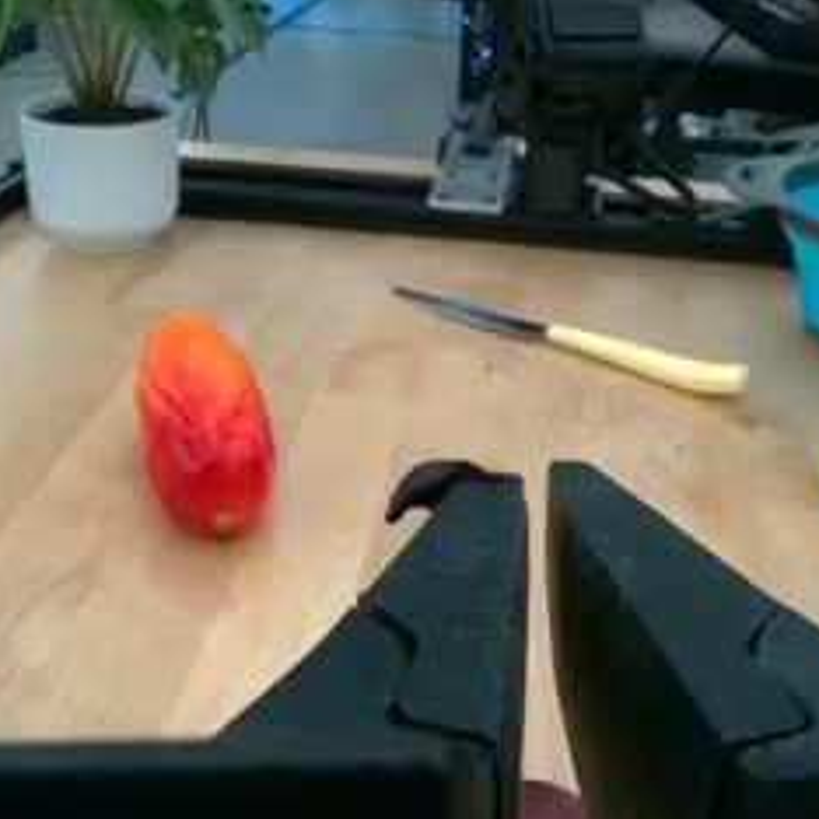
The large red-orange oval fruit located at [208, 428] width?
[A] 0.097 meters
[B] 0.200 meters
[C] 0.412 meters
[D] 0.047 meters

D

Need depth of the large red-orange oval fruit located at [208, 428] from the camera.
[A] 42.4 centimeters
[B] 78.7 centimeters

A

